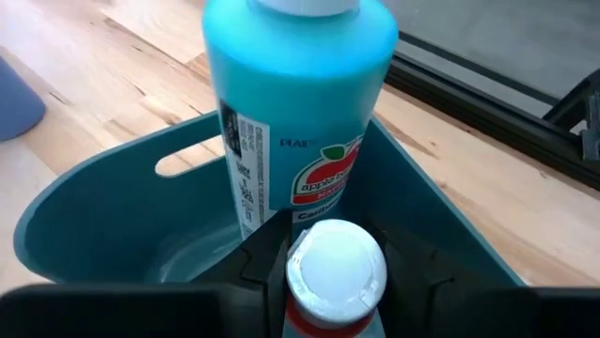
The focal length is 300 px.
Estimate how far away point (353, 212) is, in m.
0.176
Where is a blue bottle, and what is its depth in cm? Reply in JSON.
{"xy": [301, 52], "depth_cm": 6.0}
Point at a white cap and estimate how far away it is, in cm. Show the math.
Position in the image: (336, 262)
Edge pixels: (291, 289), (383, 254)
Size in pixels = sqrt((383 - 291)^2 + (289 - 254)^2) = 98 px
Actual size: about 2.6 cm
Distance from the camera = focal length * actual size / size in pixels = 300 * 2.6 / 98 = 8.0 cm
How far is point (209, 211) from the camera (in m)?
0.179
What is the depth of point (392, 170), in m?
0.132
